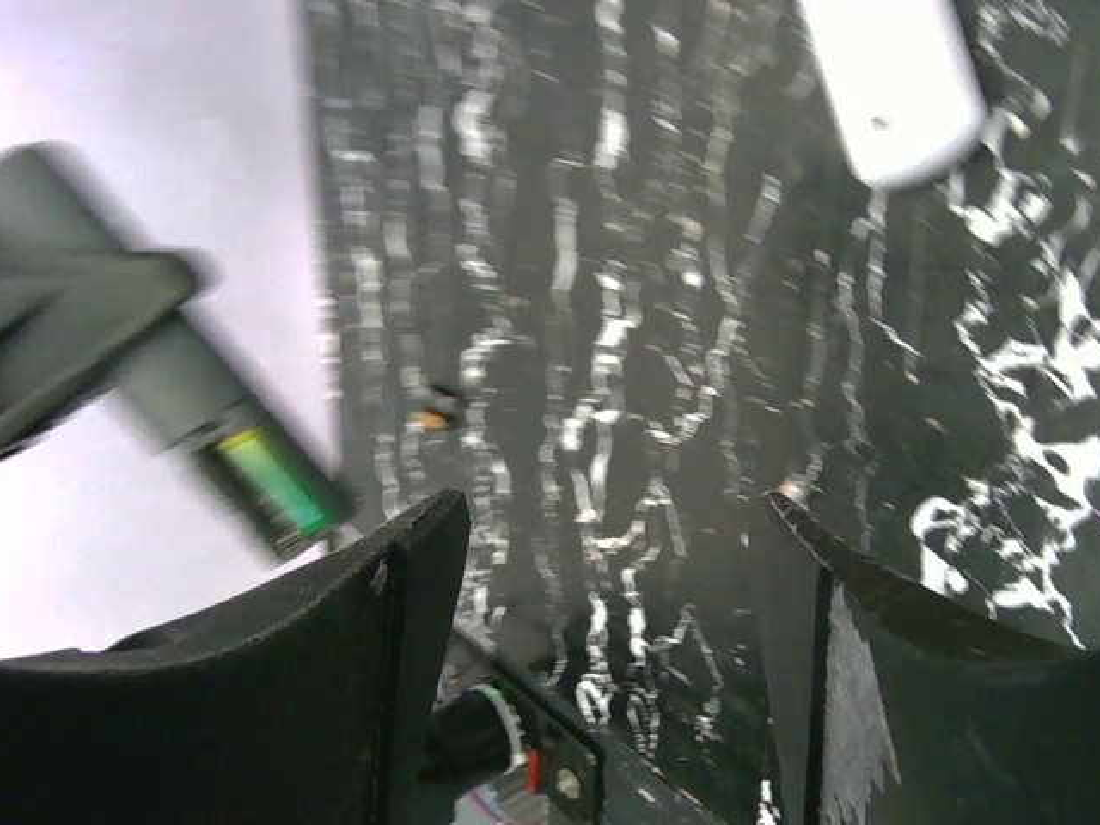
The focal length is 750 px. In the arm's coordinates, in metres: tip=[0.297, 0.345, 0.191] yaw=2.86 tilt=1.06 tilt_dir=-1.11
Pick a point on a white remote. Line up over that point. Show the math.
White remote: at (901, 81)
Spot straight below the gripper: (985, 414)
Gap right in the image: about -0.021 m
Gap up in the image: about 0.107 m
Image right, in the arm's axes = (cos(yaw), sin(yaw)) = (cos(2.86), sin(2.86)) = (-0.961, 0.278)
Image up, in the arm's axes = (-sin(yaw), cos(yaw)) = (-0.278, -0.961)
Move = gap right * image right + gap up * image up = -0.021 * (-0.961, 0.278) + 0.107 * (-0.278, -0.961) = (-0.010, -0.109) m
Target = tip + move = (0.297, 0.345) + (-0.010, -0.109) = (0.287, 0.236) m
Length of the move = sqrt((-0.010)^2 + (-0.109)^2) = 0.109 m
Already lined up (within 0.02 m)? 0.109 >= 0.02, so no
